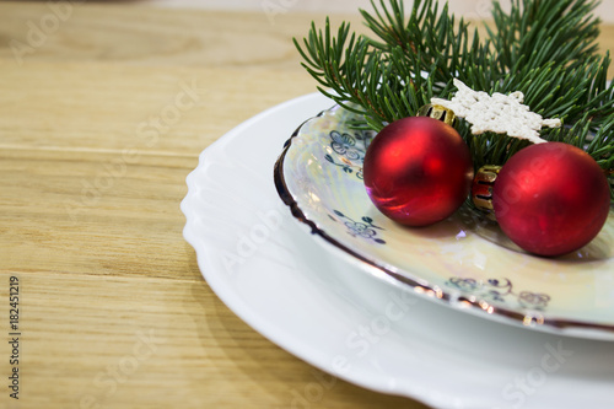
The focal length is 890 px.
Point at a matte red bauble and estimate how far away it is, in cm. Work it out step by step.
Position in the image: (551, 199)
Edge pixels: (493, 200), (609, 197)
Size in pixels = √((609 − 493)² + (200 − 197)²) = 116 px
Actual size ≈ 4.5 cm
Depth = focal length × actual size ÷ size in pixels = 890 × 4.5 ÷ 116 = 34.5 cm
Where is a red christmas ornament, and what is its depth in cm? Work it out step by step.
Position in the image: (418, 171)
Edge pixels: (376, 206), (459, 135)
Size in pixels = √((459 − 376)² + (206 − 135)²) = 109 px
Actual size ≈ 4.4 cm
Depth = focal length × actual size ÷ size in pixels = 890 × 4.4 ÷ 109 = 35.9 cm
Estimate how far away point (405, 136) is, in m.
0.355
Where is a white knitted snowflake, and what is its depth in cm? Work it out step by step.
Position in the image: (496, 113)
Edge pixels: (432, 98), (558, 127)
Size in pixels = √((558 − 432)² + (127 − 98)²) = 129 px
Actual size ≈ 5.3 cm
Depth = focal length × actual size ÷ size in pixels = 890 × 5.3 ÷ 129 = 36.6 cm
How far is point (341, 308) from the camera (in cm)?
34.1
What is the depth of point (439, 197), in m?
0.353
